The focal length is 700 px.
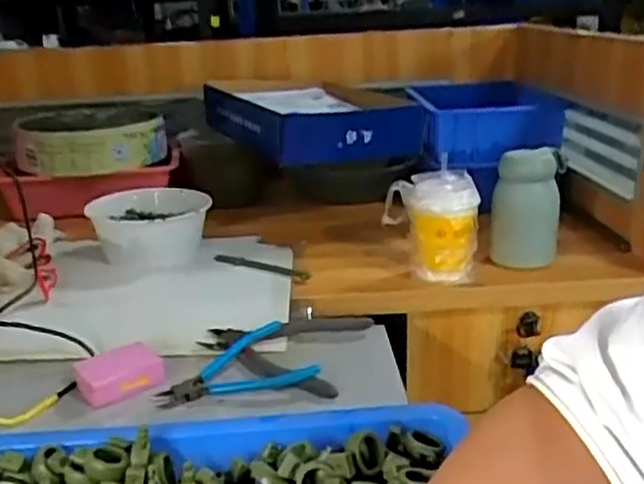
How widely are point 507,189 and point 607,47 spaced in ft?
0.91

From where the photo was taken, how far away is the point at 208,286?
2.892ft

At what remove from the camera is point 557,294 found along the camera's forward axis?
0.87m

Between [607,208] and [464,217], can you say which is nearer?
[464,217]

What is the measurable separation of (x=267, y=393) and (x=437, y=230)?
0.31m

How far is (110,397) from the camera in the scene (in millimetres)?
647

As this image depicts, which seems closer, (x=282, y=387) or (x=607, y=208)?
(x=282, y=387)

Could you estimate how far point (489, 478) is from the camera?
317 millimetres

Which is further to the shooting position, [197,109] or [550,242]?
[197,109]

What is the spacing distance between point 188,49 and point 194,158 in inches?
9.94

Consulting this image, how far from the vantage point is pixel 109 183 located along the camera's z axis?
1.16m

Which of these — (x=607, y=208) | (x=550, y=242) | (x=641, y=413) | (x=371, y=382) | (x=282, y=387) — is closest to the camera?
(x=641, y=413)

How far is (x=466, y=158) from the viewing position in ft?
3.60

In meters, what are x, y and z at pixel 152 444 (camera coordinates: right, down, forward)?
(-0.113, 0.134, 0.462)

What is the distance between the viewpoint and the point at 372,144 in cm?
106.5

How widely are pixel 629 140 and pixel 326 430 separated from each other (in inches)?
31.67

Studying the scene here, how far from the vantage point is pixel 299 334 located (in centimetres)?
75.5

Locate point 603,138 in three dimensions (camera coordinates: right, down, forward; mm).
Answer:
(423, -155, 1082)

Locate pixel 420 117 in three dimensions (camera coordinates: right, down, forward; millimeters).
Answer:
(150, -189, 1077)

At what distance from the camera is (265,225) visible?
113.2cm

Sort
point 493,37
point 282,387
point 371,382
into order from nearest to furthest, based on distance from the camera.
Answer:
point 282,387 < point 371,382 < point 493,37

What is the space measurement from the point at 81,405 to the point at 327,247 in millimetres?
441

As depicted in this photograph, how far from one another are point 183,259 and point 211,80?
46.3cm
